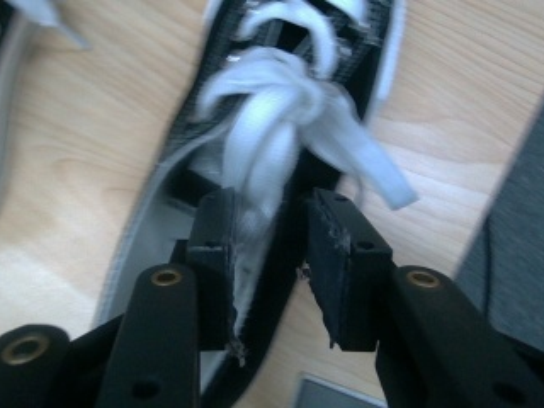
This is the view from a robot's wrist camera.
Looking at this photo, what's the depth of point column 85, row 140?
The camera is separated from point column 85, row 140 by 185 mm.
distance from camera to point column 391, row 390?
The distance from the camera to point column 391, row 390 is 72 mm.
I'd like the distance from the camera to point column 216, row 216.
The distance from the camera to point column 216, row 216 is 90 mm.
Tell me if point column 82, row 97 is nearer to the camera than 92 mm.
no
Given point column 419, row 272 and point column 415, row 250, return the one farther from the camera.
Ranking point column 419, row 272 and point column 415, row 250 by depth, the farther comes out as point column 415, row 250.
